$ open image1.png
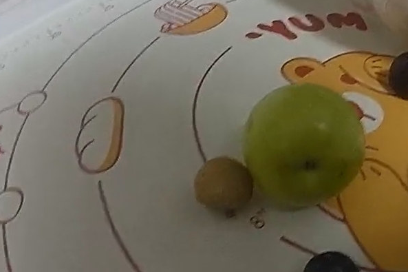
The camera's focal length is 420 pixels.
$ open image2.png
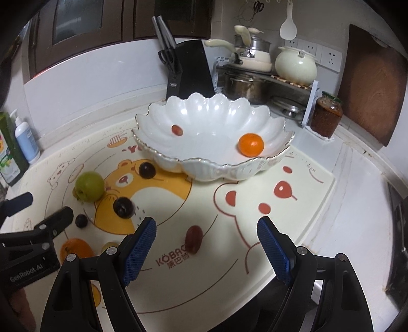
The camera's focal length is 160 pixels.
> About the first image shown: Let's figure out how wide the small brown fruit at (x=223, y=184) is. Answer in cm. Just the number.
2.3
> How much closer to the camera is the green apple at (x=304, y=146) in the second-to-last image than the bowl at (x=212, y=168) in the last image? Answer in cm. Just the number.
2.6
